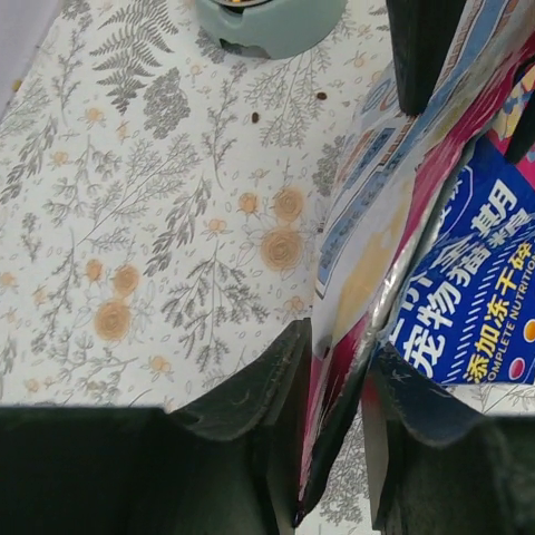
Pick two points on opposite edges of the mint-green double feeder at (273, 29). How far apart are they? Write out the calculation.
Real span ≈ 12.2 cm
Edges: (204, 29), (331, 29)
Span in pixels = 331 - 204 = 127 px
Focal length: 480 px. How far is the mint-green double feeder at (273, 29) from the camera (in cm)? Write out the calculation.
Depth = focal length · real span / span in pixels = 480 · 12.2 / 127 = 46.1 cm
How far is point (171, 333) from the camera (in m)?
0.444
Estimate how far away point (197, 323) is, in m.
0.440
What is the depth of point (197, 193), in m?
0.459
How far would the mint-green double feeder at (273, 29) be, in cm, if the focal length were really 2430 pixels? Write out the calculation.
Depth = focal length · real span / span in pixels = 2430 · 12.2 / 127 = 233.4 cm
